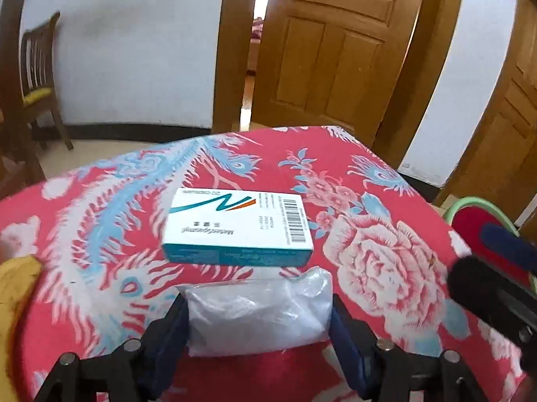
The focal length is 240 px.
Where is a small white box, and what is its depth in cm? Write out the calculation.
Position in the image: (224, 227)
Opposite edges: (166, 224), (309, 231)
Span in pixels = √((309 - 166)² + (231 - 224)²) = 143 px
Actual span ≈ 8.8 cm
Depth = focal length × actual span / span in pixels = 240 × 8.8 / 143 = 14.8 cm
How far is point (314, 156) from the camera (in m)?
0.251
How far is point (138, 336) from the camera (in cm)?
11.0
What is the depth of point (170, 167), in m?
0.206
